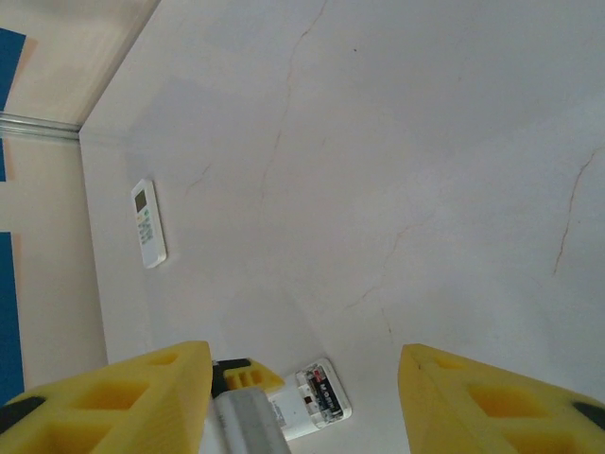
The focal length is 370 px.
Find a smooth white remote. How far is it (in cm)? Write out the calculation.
Position in the image: (144, 193)
Opposite edges: (140, 180), (156, 265)
Size in pixels = √((156 − 140)² + (265 − 180)²) = 86 px
Physical size ≈ 13.8 cm
Depth = focal length × physical size / size in pixels = 370 × 13.8 / 86 = 59.4 cm
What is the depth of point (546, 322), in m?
0.220
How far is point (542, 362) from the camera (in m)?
0.222
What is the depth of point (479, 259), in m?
0.245
